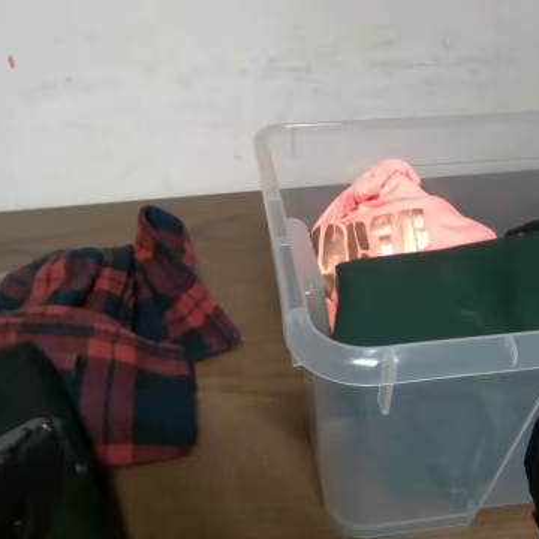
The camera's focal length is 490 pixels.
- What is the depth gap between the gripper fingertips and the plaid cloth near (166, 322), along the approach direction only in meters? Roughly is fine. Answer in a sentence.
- Measured along the approach axis, the fingertips are short of the plaid cloth by 0.25 m.
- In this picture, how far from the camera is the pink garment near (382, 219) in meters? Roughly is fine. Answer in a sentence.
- The z-distance from the camera to the pink garment near (382, 219) is 0.37 m.
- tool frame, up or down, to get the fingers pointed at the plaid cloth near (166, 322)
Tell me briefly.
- You'd move down.
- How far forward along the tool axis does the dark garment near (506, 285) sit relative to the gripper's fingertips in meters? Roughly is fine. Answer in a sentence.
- Looking down the gripper's axis, the fingertips are behind the dark garment near (506, 285) by 0.18 m.
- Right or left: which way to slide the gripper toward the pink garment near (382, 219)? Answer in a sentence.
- Aligning the TCP with the pink garment near (382, 219) requires a shift to the right.
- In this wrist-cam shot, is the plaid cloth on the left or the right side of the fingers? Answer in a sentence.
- For alignment with the plaid cloth, the direction of travel is left.
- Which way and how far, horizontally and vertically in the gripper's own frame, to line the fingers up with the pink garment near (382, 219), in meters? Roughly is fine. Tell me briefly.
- Shift 0.07 m right and 0.06 m down.
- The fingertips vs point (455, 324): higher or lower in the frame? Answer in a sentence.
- In the frame, the fingertips appear lower than point (455, 324).
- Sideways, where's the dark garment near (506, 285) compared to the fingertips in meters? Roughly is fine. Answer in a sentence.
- The left-right offset of the dark garment near (506, 285) with respect to the end effector is 0.13 m right.
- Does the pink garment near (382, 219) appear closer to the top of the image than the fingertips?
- Yes.
